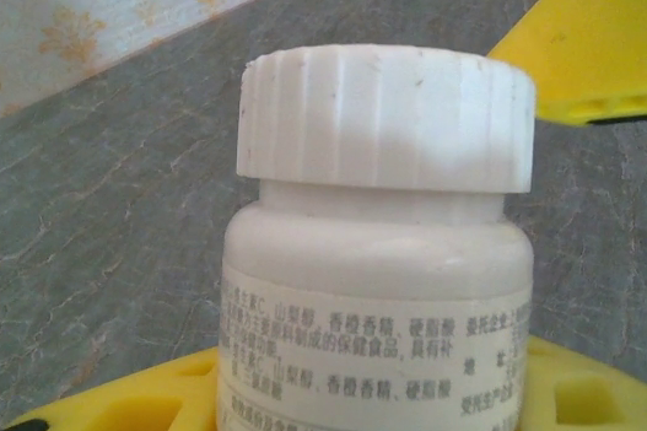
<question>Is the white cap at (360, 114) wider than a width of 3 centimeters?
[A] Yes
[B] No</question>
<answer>[B]</answer>
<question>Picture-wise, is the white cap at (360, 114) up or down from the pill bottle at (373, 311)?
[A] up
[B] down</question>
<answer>[A]</answer>
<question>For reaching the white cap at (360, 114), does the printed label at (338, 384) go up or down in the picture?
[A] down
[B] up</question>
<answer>[B]</answer>
